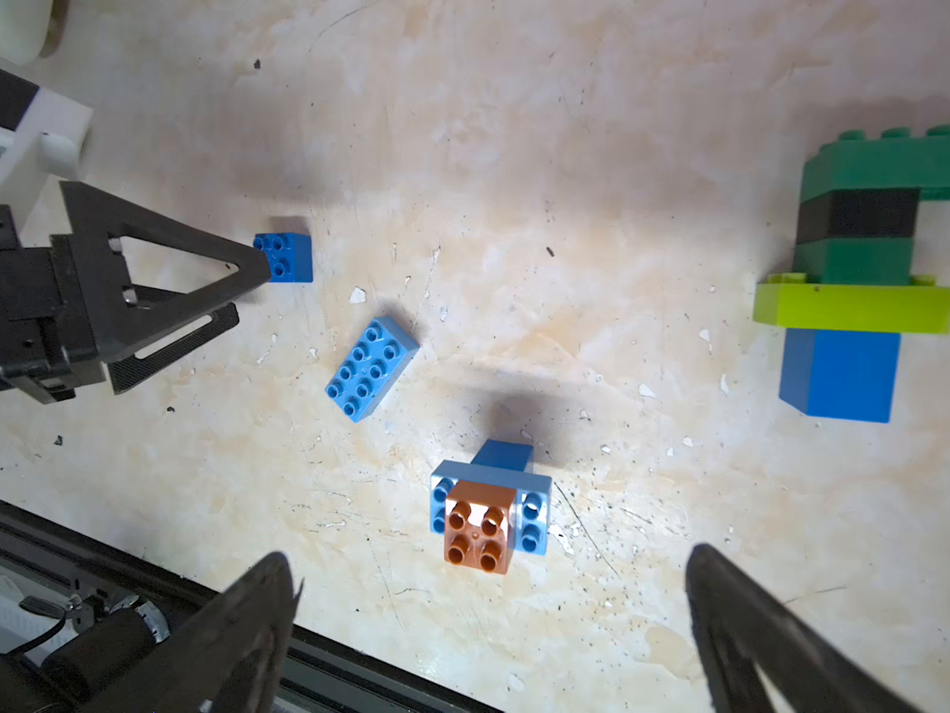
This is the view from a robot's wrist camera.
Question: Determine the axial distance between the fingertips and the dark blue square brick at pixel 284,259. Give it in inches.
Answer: The dark blue square brick at pixel 284,259 is 8.1 inches ahead.

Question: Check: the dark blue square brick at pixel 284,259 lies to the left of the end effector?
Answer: yes

